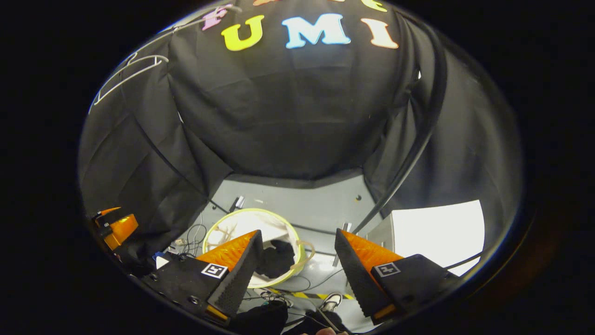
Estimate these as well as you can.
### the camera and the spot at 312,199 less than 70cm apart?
no

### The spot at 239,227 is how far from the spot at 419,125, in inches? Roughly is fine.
I get 45in.

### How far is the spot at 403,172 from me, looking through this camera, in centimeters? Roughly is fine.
About 19cm.

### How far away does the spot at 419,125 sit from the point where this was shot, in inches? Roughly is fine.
Roughly 24in from the viewpoint.

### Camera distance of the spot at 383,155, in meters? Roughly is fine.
Roughly 0.95m from the viewpoint.

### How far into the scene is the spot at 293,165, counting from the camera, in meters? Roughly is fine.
That's 1.09m.

